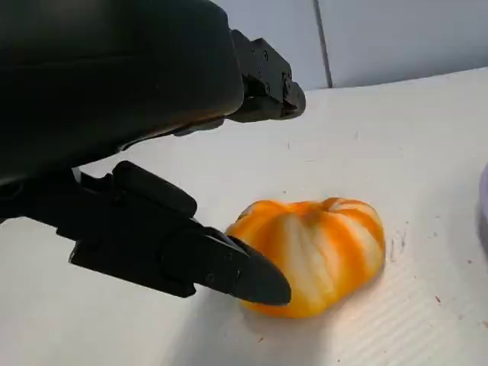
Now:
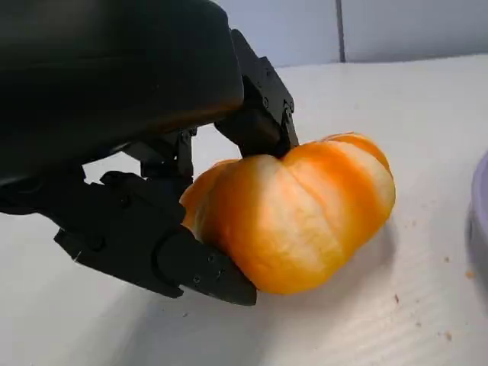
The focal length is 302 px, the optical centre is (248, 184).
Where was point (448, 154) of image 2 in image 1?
[446, 167]
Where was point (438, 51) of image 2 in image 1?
[414, 71]
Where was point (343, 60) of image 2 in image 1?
[331, 86]
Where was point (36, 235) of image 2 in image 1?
[85, 287]
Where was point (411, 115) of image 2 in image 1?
[405, 134]
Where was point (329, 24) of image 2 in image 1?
[314, 56]
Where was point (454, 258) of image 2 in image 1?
[473, 259]
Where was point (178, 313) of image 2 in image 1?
[252, 340]
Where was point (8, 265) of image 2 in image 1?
[68, 320]
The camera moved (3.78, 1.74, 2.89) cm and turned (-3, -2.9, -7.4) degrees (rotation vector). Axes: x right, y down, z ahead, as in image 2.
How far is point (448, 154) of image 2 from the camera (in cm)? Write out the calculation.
In image 1: (446, 167)
Lens distortion: small
Without the rotation = (446, 167) rotated by (3, 2.9, 7.4) degrees = (471, 178)
Parallax in y = 178 − 154 = 24 px
Pixels from centre = 178 − 184 = -6 px
Depth = (focal length × move down − pixels from centre × move ahead) / parallax = (302 × 1.74 − (-6) × 2.89) / 24 = (525.48 − (-17.34)) / 24 = 542.82 / 24 = 22.6 cm
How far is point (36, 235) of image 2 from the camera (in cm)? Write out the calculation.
In image 1: (85, 287)
Lens distortion: small
Without the rotation = (85, 287) rotated by (3, 2.9, 7.4) degrees = (96, 247)
Parallax in x = 96 − 36 = 60 px
Pixels from centre = 96 − 248 = -152 px
Depth = (focal length × move right − pixels from centre × move ahead) / parallax = (302 × 3.78 − (-152) × 2.89) / 60 = (1141.56 − (-439.28)) / 60 = 1580.84 / 60 = 26.3 cm
